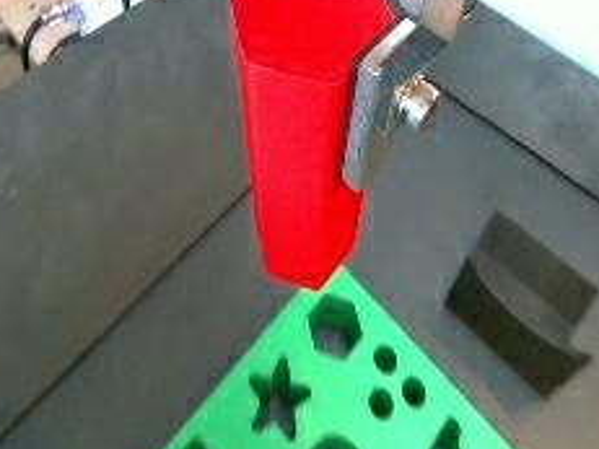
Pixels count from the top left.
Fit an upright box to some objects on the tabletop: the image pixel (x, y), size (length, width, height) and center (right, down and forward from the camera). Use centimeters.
black curved block: [522, 299]; [11.9, 11.6, 6.5]; [24.4, 4.4, 45.2] cm

